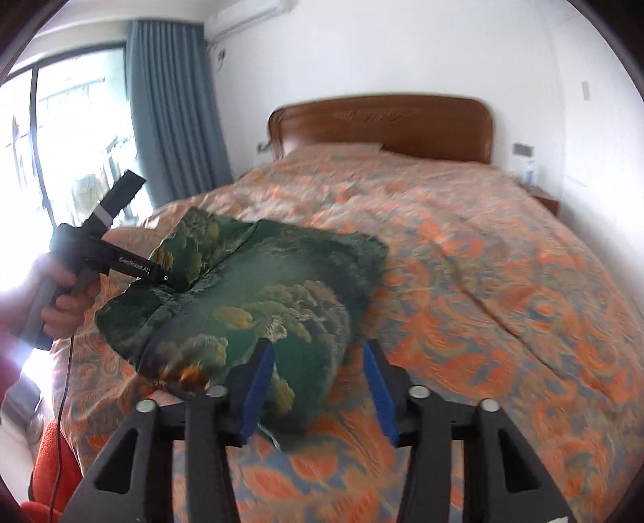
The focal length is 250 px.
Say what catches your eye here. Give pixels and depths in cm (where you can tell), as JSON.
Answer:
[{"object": "garment", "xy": [262, 298]}, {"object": "headboard", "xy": [382, 121], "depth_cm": 151.2}, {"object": "bed", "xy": [503, 290], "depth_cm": 31.8}]

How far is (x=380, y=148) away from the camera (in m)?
1.55

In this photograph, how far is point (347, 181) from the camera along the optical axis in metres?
1.07

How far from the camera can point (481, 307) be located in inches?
11.98

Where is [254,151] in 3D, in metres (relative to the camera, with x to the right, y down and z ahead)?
(-0.613, -1.246, 2.155)

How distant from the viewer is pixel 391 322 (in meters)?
0.31

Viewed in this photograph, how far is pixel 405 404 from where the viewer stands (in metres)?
0.07

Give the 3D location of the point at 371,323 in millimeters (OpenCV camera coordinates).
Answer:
(72, 58, 317)

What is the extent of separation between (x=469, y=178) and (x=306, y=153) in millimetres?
1043

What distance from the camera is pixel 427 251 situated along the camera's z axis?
449 mm

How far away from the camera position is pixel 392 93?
1427 mm

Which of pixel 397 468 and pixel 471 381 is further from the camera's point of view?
pixel 471 381

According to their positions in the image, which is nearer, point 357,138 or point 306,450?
point 306,450

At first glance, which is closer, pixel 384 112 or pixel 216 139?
pixel 384 112

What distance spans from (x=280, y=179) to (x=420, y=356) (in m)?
1.27

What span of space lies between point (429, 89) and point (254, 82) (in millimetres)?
1520

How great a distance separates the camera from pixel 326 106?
1596 millimetres

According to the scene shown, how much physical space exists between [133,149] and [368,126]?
6.438 feet
